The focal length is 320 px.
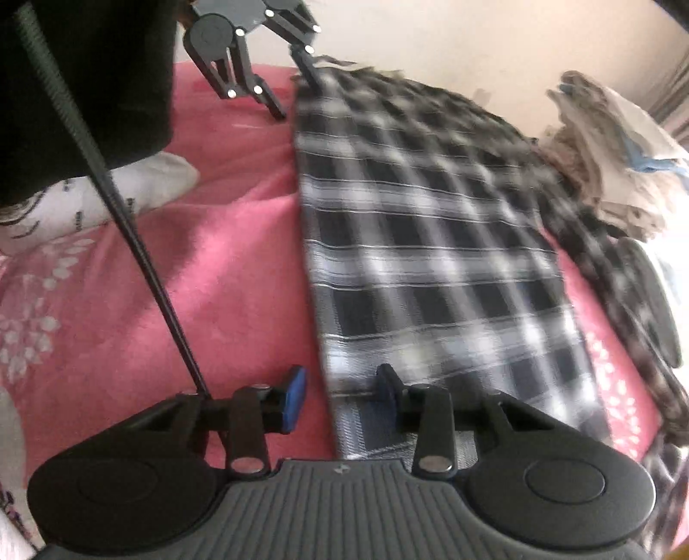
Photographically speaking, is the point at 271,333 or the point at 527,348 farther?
the point at 527,348

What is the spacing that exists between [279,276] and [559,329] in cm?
23.6

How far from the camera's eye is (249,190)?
0.755ft

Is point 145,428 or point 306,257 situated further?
point 306,257

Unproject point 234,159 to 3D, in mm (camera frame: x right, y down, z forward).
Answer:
(-96, -120, 246)

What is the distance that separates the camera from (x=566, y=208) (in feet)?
1.165

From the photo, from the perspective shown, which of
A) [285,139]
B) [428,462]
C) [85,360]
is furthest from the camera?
[285,139]

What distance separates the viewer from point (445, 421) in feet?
0.246

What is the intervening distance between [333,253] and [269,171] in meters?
0.099

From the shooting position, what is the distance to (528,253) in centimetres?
27.1

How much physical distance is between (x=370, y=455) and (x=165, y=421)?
114 mm

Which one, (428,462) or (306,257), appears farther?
(306,257)

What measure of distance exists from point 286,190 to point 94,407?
202 mm

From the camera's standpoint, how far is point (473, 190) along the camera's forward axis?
0.300 metres

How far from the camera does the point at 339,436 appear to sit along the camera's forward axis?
155 millimetres

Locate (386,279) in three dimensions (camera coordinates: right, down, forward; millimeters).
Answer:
(26, -13, 213)

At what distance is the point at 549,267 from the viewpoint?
0.883ft

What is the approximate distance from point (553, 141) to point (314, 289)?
581mm

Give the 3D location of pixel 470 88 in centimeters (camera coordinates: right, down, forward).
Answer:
(52.7, -89.6, 107.8)

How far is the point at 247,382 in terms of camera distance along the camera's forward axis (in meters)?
0.161

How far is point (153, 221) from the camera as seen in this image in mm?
192

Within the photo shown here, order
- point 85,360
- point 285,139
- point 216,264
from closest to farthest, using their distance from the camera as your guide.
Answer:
point 85,360, point 216,264, point 285,139

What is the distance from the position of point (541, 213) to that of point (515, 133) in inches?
7.87
